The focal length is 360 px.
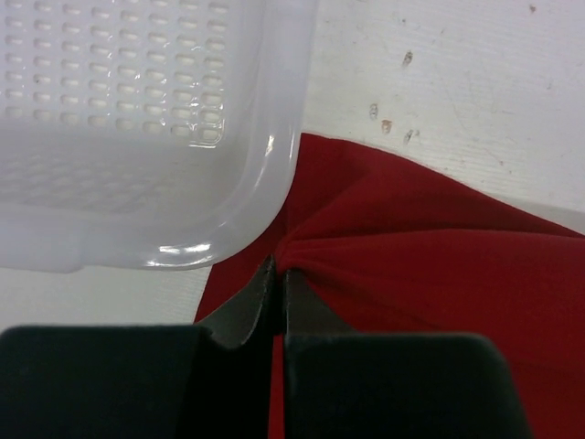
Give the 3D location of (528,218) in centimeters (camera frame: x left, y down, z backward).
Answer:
(-13.0, -0.2, -19.9)

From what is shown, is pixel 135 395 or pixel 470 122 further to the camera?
pixel 470 122

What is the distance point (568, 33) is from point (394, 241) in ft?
0.482

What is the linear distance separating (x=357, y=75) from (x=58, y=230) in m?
0.161

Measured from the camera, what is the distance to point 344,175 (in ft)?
0.647

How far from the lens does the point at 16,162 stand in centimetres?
16.0

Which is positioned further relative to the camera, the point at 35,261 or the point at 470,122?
the point at 470,122

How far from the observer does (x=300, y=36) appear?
10.2 centimetres

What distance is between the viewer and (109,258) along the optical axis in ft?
0.341

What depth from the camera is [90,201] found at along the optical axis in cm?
12.3

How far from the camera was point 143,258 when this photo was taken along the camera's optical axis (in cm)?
10.3

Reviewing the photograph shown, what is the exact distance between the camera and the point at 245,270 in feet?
0.671

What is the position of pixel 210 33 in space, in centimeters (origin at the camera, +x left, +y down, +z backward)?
(4.8, -10.3, -19.3)

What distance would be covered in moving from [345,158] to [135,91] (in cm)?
12.3

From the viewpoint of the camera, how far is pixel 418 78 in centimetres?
19.5

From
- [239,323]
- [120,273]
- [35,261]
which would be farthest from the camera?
[120,273]

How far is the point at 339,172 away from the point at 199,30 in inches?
4.28

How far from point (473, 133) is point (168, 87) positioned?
17.2 cm

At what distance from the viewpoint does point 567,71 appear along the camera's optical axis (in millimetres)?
193

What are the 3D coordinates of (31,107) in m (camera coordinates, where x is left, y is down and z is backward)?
(0.151, -0.065, -0.200)

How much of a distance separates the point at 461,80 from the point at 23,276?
0.281 m

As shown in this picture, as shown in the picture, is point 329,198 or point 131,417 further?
point 329,198

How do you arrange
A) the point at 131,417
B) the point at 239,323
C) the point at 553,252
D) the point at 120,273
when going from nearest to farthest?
1. the point at 131,417
2. the point at 239,323
3. the point at 553,252
4. the point at 120,273
